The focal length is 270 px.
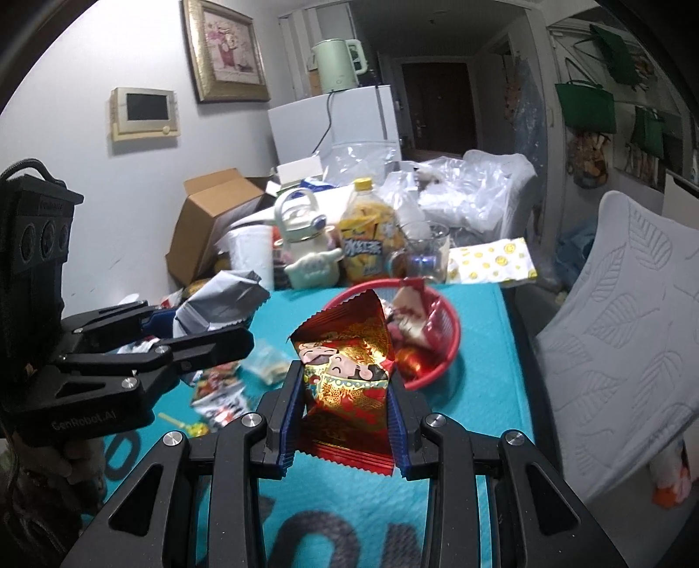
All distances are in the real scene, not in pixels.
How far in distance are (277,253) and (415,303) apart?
34.1 centimetres

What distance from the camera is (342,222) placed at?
1.407 feet

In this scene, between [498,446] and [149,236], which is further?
[149,236]

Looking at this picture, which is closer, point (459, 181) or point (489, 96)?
point (459, 181)

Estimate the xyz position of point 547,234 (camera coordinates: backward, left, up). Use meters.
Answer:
(-1.493, -1.464, 0.463)

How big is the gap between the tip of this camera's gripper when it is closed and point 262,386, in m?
0.254

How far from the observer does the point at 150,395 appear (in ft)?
0.255

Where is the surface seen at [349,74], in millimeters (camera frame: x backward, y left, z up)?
(-778, -22, 871)

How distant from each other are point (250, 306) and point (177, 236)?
54.1 centimetres

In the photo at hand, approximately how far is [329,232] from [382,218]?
11.3 cm

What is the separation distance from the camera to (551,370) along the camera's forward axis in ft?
1.392

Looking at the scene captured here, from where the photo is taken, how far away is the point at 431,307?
28.3cm

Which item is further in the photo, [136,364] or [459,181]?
[459,181]

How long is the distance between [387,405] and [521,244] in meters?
0.453

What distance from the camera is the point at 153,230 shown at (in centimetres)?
54.4

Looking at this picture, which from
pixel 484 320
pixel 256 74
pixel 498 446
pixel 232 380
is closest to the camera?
pixel 498 446

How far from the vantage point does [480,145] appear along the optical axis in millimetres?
2871

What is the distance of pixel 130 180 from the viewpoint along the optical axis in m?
0.449

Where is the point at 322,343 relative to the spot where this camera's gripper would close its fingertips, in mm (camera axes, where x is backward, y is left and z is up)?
(6, 11, 16)

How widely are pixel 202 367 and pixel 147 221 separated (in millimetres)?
635

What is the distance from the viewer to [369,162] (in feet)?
2.086

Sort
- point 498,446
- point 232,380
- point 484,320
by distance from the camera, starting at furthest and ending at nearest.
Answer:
1. point 484,320
2. point 232,380
3. point 498,446

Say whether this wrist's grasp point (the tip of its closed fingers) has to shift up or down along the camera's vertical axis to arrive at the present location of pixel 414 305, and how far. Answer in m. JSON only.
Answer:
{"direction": "up", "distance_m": 0.029}

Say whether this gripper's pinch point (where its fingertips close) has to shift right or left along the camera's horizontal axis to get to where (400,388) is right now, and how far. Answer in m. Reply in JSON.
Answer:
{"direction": "right", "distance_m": 0.021}

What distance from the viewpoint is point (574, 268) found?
44.57 inches

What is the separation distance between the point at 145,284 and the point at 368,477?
2.072ft

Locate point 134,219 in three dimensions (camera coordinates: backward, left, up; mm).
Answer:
(-483, 504, 191)
